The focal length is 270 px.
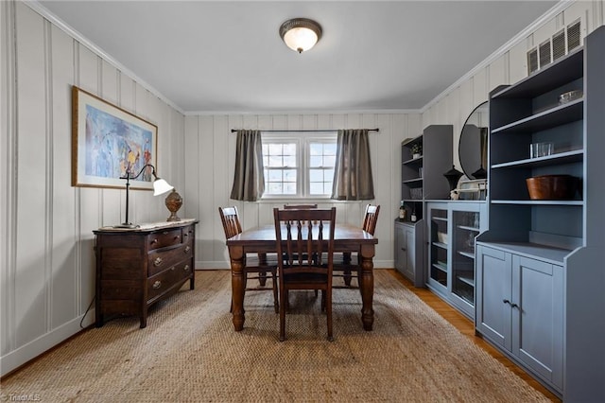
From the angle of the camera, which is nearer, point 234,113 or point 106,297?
point 106,297

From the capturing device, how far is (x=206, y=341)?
2.05 meters

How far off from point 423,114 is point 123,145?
402 centimetres

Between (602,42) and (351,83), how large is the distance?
2.16 metres

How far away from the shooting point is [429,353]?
1860mm

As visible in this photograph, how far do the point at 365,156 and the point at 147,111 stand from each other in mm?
2981

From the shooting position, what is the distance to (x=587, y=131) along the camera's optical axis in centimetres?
133

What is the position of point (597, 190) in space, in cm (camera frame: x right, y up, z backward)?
(147, 5, -132)

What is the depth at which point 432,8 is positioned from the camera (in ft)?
6.31

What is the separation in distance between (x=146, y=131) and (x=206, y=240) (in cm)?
180

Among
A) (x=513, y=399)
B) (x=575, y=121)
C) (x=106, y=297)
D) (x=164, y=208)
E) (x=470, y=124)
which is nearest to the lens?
(x=513, y=399)

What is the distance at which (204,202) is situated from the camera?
4.20 meters

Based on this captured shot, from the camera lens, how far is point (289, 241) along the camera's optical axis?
1.99 m

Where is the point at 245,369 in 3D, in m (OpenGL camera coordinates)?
(-0.36, -1.07, -1.70)

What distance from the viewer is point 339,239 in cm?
212

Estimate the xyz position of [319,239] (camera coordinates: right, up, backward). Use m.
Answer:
(0.13, -0.29, -2.00)

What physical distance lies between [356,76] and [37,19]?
2721 mm

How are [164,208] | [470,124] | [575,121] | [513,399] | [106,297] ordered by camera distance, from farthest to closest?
[164,208], [470,124], [106,297], [575,121], [513,399]

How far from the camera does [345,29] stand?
217 cm

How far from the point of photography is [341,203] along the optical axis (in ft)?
13.6

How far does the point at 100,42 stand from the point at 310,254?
257cm

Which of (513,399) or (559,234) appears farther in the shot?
(559,234)
